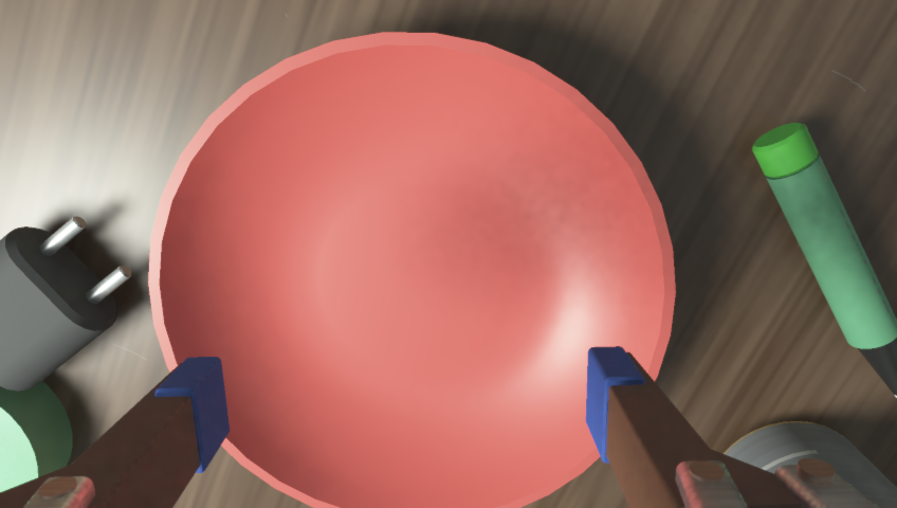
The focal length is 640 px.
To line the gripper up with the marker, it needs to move 119 millimetres right.
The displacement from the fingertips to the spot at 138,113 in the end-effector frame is 83 millimetres left, 55 millimetres up and 69 millimetres forward.
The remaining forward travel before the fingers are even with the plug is 50 millimetres.
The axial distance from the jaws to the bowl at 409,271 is 65 millimetres.
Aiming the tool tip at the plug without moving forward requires 106 millimetres left and 3 millimetres up.
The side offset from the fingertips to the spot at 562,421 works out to 45 millimetres right.
